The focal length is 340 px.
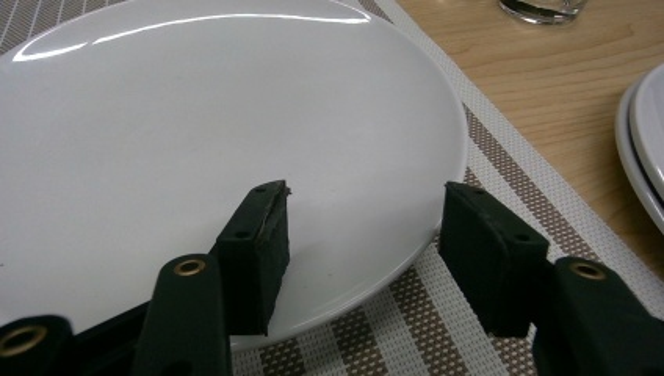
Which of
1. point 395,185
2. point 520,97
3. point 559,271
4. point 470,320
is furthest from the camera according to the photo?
point 520,97

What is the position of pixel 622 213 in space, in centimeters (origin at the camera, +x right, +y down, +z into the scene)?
(11.9, 1.0, 13.8)

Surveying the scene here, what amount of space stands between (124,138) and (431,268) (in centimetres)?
13.3

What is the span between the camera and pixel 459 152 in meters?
0.129

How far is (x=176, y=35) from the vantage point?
18.3 cm

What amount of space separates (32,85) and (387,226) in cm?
16.4

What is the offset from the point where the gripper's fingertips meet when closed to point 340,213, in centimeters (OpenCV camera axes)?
(-0.8, 0.3, 1.2)

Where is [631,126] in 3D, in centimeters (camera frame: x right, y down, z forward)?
(12.2, -2.5, 13.7)

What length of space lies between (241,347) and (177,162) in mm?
87

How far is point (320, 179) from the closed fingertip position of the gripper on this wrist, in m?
0.028

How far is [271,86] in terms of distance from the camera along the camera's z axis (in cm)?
16.7

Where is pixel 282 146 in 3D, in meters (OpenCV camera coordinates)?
(-0.021, -0.018, 0.144)

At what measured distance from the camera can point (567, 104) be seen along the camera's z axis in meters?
0.181

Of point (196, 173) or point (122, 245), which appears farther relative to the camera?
point (196, 173)

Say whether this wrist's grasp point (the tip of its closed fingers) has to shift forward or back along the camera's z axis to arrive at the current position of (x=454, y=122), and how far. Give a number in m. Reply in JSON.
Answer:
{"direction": "forward", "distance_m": 0.027}

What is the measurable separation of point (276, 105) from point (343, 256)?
84 mm

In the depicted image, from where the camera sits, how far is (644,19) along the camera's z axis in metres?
0.246

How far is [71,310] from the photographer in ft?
0.268

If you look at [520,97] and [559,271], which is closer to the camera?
[559,271]

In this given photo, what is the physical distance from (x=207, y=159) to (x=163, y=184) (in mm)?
19

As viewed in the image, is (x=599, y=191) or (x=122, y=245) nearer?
(x=122, y=245)

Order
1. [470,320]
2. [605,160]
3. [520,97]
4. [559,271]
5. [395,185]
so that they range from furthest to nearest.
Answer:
[520,97]
[605,160]
[395,185]
[470,320]
[559,271]

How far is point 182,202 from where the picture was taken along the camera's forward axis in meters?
0.124

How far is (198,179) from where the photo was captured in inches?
5.15

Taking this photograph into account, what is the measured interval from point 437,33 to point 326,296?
19.1cm

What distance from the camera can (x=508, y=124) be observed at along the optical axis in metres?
0.167

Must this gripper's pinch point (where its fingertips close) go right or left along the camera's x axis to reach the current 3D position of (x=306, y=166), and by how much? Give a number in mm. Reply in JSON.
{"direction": "left", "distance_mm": 21}
